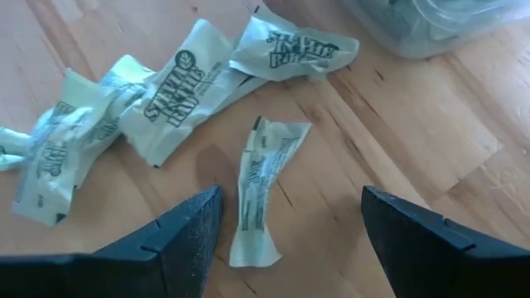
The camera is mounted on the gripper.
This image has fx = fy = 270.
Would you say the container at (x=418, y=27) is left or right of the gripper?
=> Right, that's it.
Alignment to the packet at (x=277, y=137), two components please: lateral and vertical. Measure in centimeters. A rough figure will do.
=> Move the gripper 1 centimetre to the left and 2 centimetres up.
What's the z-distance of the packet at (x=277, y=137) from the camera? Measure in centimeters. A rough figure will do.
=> 12 centimetres or so.
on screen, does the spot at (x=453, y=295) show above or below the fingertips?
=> The spot at (x=453, y=295) appears below the fingertips in the frame.
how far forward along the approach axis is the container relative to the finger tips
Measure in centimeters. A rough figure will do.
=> It's 3 centimetres.
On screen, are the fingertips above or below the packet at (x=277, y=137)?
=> In the camera image, the fingertips are below the packet at (x=277, y=137).
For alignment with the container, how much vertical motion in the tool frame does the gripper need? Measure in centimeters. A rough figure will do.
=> Moving 6 centimetres up aligns it.
